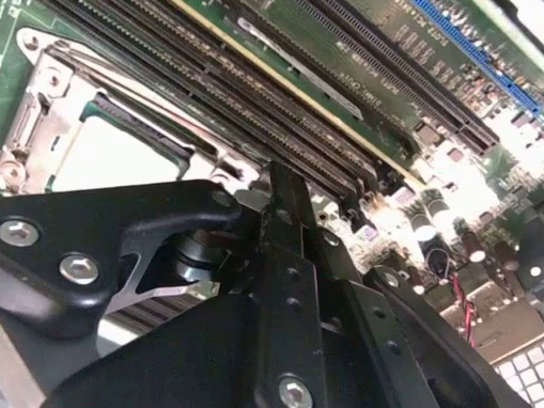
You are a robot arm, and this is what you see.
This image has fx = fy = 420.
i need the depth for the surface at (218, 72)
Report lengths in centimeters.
Somewhere near 14.5 centimeters.
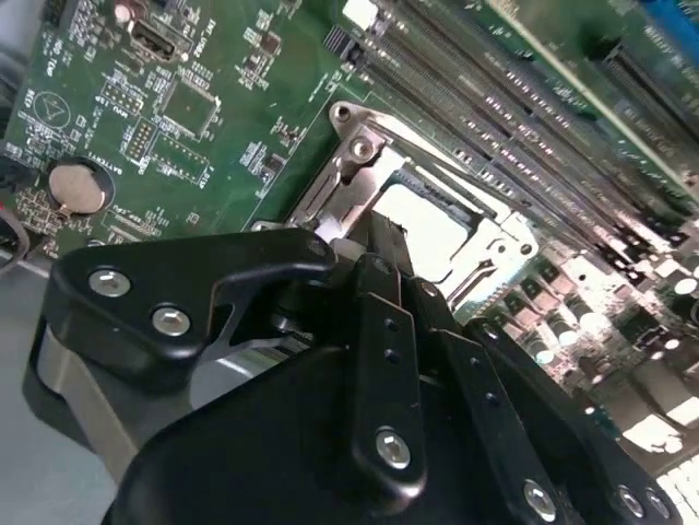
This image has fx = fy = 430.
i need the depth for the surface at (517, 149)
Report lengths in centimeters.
Somewhere near 16.1 centimeters.
